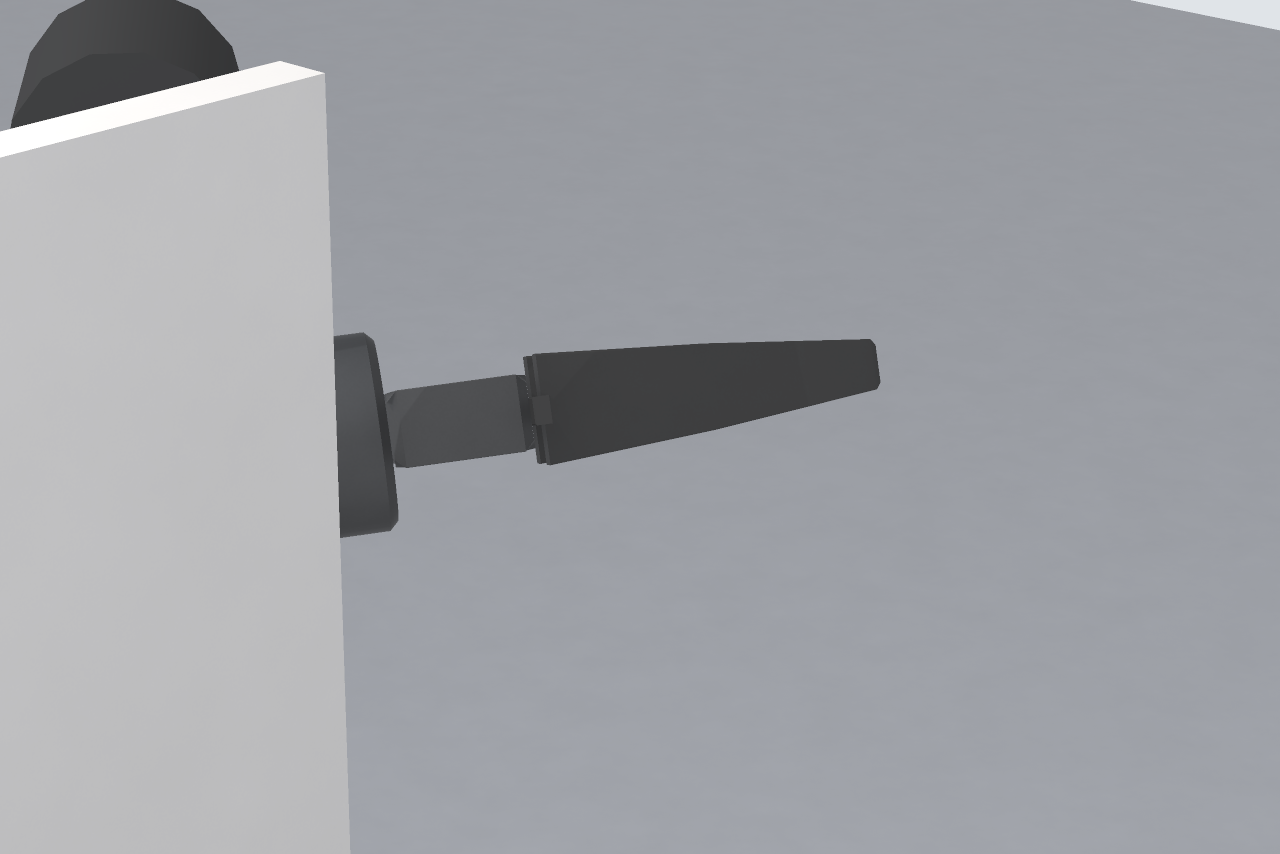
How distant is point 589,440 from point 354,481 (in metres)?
0.079

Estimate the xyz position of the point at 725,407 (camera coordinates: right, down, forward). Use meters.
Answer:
(0.029, -0.007, 1.013)

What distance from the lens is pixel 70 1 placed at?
569.1cm

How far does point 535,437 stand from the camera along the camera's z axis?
104.6cm

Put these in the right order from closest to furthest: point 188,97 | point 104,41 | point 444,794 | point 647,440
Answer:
point 188,97 < point 104,41 < point 647,440 < point 444,794

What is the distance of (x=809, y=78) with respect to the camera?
5.230m

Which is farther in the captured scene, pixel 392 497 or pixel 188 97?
pixel 392 497

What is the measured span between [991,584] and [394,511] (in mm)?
2364

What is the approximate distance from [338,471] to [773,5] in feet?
15.745

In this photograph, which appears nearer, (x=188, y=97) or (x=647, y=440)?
(x=188, y=97)

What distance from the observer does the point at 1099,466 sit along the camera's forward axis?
3629mm

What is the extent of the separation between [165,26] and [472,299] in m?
3.197

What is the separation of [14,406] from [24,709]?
0.093m

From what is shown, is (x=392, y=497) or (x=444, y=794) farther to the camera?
(x=444, y=794)

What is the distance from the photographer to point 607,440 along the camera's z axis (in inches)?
39.56

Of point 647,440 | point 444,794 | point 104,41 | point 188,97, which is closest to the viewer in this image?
point 188,97

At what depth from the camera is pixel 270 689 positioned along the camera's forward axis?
37.18 inches

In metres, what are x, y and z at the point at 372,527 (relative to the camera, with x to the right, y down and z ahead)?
(-0.089, 0.034, 1.008)

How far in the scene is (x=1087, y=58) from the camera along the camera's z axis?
17.606ft

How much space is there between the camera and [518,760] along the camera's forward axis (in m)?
2.934

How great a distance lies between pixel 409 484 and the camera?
3562 millimetres

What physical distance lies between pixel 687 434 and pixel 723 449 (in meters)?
2.661

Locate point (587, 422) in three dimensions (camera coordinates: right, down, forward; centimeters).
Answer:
(-1.7, -0.2, 100.4)
